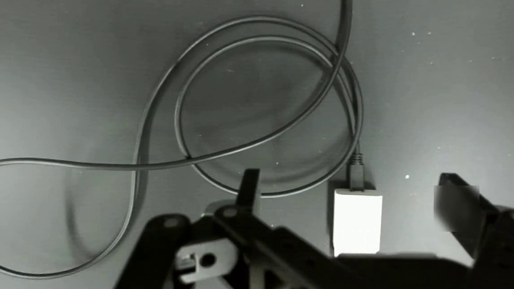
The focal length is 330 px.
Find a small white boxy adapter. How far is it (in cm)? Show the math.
Location: (357, 208)
Opposite edges: (332, 222), (381, 224)
Apparent size = √((381 − 332)² + (224 − 222)²) = 49 px
Physical size ≈ 4.0 cm
Depth = focal length × physical size ÷ apparent size = 330 × 4.0 ÷ 49 = 26.9 cm
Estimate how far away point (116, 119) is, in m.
0.302
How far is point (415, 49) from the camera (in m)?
0.275
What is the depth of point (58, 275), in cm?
31.0
